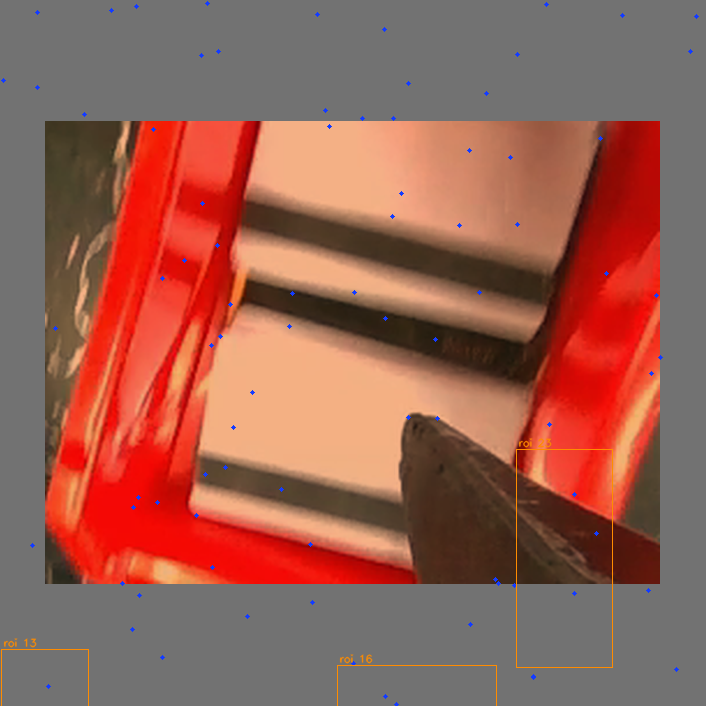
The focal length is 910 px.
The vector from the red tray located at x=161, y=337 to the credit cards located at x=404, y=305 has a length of 69 millimeters.
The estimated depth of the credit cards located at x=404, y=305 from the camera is 254 millimeters.
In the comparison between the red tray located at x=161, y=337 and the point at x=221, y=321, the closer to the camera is the red tray located at x=161, y=337.
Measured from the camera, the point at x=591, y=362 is 225 millimeters away.
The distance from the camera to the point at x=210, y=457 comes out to 265 millimeters.
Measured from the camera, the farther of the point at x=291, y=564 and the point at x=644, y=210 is the point at x=291, y=564.
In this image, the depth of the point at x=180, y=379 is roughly 252 millimeters.
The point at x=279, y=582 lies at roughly 250 millimeters from the camera.
